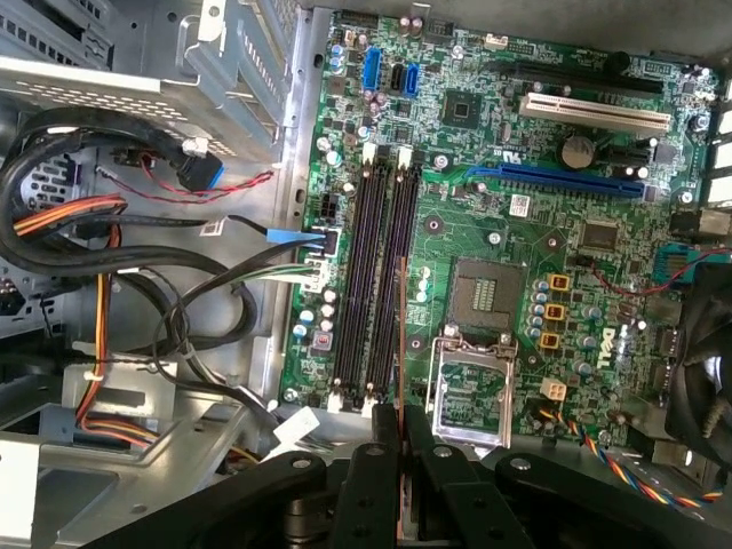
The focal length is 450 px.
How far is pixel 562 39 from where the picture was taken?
27.1cm

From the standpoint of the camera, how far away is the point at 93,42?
26.0cm

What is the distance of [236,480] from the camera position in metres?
0.10

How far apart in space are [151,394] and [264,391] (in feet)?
0.23

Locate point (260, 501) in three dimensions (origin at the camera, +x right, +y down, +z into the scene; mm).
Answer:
(-22, 46, 92)

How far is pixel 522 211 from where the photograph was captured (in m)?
0.28

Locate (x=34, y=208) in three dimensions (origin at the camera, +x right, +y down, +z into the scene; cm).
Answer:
(-19.2, -4.1, 25.9)

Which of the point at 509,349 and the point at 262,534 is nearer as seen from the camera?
the point at 262,534

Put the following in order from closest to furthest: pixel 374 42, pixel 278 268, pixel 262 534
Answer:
pixel 262 534 → pixel 278 268 → pixel 374 42

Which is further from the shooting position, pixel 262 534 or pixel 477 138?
pixel 477 138

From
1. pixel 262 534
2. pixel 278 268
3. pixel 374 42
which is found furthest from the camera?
pixel 374 42

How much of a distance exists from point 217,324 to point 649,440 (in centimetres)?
27.8

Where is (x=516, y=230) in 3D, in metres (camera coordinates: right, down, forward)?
(0.093, -0.031, 0.281)

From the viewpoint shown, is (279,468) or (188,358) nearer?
(279,468)

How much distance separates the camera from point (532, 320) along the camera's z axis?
0.28 meters

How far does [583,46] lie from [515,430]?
0.24m

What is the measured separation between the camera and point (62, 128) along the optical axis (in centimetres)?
18.4

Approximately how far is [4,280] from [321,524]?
9.41 inches

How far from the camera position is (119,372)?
0.787 ft

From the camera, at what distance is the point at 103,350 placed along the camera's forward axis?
0.759ft

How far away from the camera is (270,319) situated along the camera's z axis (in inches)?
11.61

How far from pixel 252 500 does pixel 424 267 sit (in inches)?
8.15

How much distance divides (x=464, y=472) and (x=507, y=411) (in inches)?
7.26
